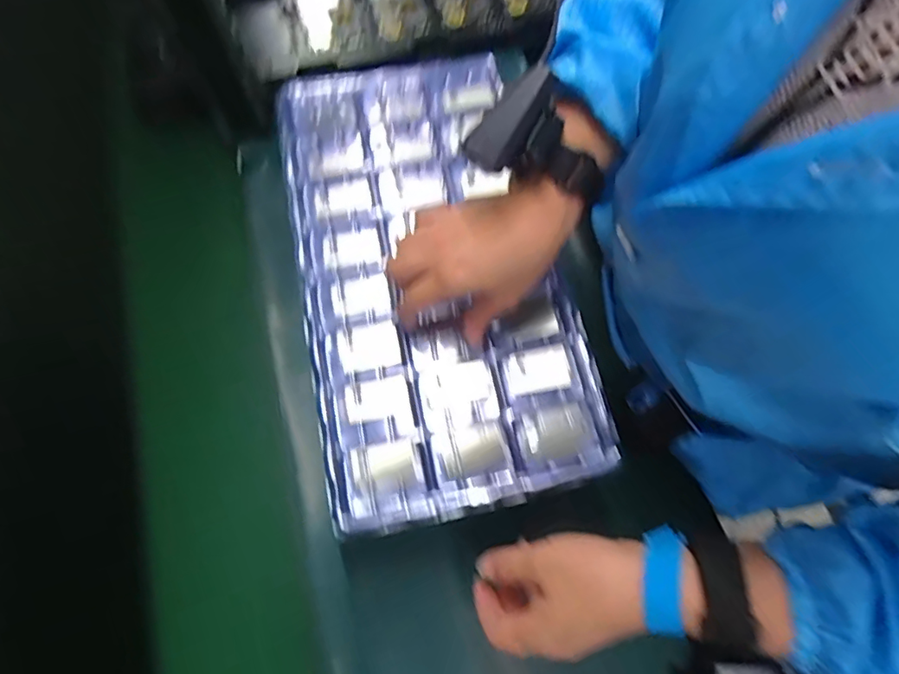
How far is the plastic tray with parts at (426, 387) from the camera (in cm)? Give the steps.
Endpoints: (410, 63), (483, 512)
Actual size ~ 37.3 cm
Size in pixels = sqrt((483 - 410)**2 + (512 - 63)**2) = 455 px
Focal length ~ 550 px
Depth = focal length * actual size / size in pixels = 550 * 37.3 / 455 = 45.1 cm
